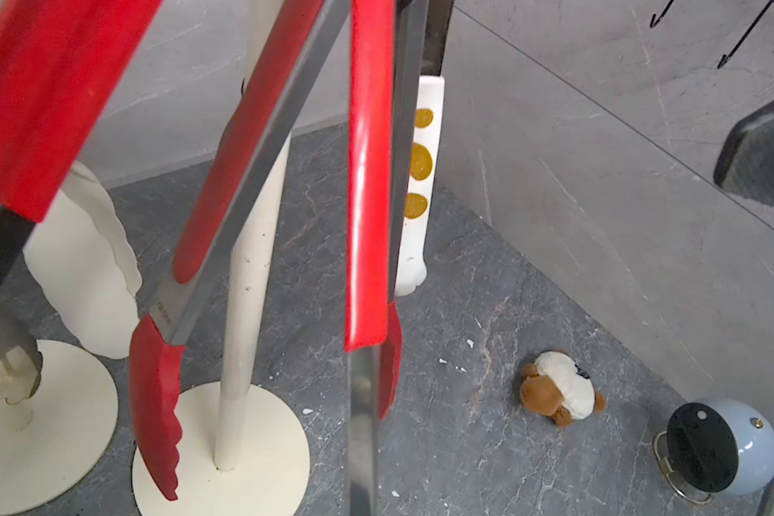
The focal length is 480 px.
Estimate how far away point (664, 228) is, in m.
0.571
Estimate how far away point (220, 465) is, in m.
0.381
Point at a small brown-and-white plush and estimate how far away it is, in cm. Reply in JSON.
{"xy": [560, 395], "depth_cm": 48.9}
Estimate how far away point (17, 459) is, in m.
0.354
